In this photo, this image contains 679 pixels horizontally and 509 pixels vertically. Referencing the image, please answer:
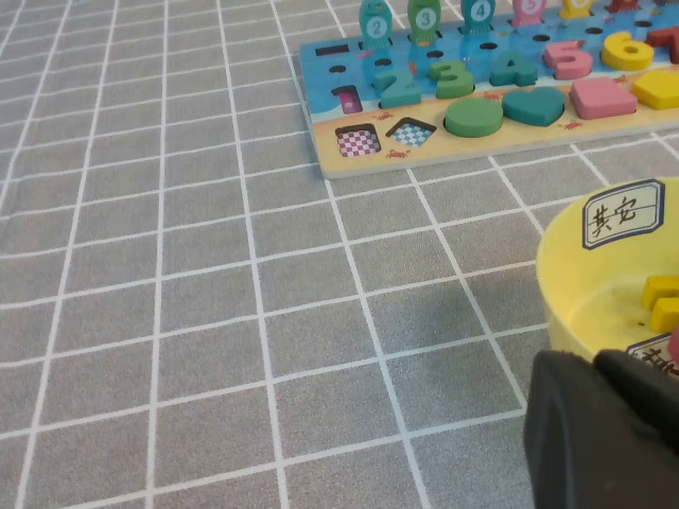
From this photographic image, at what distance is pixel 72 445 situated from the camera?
0.257 meters

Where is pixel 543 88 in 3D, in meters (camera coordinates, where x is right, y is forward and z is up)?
(0.127, 0.409, 0.108)

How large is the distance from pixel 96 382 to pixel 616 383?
236 mm

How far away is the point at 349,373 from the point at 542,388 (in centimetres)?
16.6

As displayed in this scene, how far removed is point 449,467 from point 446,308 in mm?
79

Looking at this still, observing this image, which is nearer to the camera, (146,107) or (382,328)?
(382,328)

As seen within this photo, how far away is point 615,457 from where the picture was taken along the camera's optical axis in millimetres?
76

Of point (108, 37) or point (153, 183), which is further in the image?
point (108, 37)

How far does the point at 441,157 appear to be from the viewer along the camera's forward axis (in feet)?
1.235

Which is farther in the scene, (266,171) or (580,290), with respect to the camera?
(266,171)

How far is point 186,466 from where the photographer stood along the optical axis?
9.66 inches

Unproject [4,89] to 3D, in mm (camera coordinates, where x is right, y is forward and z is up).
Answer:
(-269, 520, 137)

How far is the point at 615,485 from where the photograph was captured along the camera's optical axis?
2.71 inches

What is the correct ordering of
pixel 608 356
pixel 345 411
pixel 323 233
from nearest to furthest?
pixel 608 356, pixel 345 411, pixel 323 233

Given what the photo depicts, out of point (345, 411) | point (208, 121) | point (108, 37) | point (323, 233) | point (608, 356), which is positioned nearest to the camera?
point (608, 356)

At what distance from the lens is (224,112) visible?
454 mm

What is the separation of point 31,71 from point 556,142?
16.77 inches

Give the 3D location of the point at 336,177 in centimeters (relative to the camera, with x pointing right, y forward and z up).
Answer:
(-0.3, 37.7, 4.9)

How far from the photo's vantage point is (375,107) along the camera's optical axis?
42.6cm

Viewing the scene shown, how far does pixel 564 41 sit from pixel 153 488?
39.7cm

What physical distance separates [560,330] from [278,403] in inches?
4.47

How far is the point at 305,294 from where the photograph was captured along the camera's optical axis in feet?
1.013

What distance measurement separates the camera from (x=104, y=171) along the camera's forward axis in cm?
41.1
